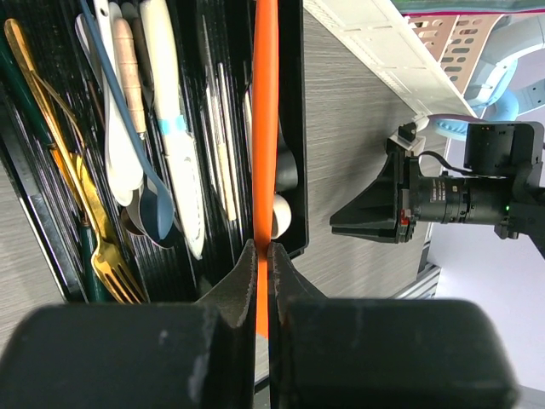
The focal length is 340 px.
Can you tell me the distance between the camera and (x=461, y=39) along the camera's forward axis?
0.402 m

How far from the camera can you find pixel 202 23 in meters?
0.261

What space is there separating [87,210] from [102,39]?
11.6 centimetres

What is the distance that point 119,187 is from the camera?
0.241 metres

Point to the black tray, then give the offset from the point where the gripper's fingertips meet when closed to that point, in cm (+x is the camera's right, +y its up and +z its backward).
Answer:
(294,128), offset (2.3, 9.1, -16.1)

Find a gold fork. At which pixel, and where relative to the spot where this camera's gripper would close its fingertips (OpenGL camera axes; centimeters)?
[106, 250], offset (-12.7, -1.7, -11.0)

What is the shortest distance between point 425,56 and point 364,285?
0.378m

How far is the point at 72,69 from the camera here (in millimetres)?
220

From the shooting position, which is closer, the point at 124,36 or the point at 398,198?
the point at 124,36

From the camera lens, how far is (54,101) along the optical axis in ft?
0.716

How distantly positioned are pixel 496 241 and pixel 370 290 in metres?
0.304

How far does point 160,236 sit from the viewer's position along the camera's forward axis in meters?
0.255

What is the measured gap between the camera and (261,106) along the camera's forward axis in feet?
0.337

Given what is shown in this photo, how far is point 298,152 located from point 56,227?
0.208 meters

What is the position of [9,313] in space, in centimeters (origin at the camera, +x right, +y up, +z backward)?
(-19.8, -8.1, -24.8)

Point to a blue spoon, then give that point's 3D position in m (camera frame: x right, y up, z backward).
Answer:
(154, 205), at (-0.089, 0.000, -0.251)

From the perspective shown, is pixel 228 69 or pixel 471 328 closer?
pixel 471 328

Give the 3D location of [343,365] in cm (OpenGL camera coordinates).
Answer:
(0.7, -1.5, -3.1)

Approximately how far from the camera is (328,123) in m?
0.398

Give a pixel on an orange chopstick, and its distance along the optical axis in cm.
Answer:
(265, 128), 10.6 cm
